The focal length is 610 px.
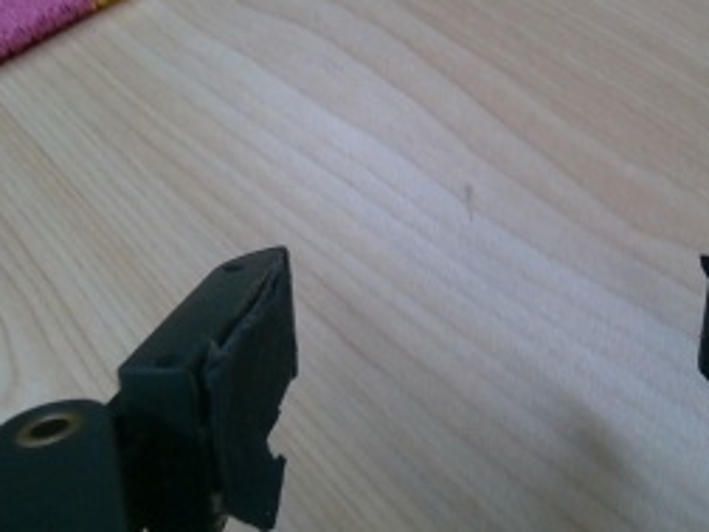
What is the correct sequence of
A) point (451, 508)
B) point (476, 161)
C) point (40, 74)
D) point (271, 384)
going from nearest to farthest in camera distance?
point (271, 384)
point (451, 508)
point (476, 161)
point (40, 74)

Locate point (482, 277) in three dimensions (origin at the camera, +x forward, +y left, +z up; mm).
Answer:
(138, -30, -3)

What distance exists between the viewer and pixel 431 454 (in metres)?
0.123

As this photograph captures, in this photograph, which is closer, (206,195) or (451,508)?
(451,508)

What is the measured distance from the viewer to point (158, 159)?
0.163 metres

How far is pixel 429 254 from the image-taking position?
0.142m

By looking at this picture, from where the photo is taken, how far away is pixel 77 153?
0.166m

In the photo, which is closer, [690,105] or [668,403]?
[668,403]

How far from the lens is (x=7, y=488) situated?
0.060m

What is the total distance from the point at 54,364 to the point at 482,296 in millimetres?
93

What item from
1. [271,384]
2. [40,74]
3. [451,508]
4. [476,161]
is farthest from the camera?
[40,74]

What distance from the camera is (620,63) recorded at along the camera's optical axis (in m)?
0.163

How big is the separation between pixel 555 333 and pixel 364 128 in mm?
73

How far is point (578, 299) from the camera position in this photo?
0.133 metres

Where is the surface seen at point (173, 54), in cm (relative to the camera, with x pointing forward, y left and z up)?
(17.9, 5.0, 6.0)

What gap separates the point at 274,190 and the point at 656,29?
0.121 meters

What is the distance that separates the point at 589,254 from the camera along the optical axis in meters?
0.138

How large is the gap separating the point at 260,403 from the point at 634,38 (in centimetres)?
15.2

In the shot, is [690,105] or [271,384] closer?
[271,384]

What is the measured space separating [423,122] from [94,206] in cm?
8.4

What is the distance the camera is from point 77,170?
0.163 m

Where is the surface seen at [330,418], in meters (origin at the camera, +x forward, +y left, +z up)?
(0.128, 0.004, -0.031)

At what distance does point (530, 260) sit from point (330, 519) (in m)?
0.069
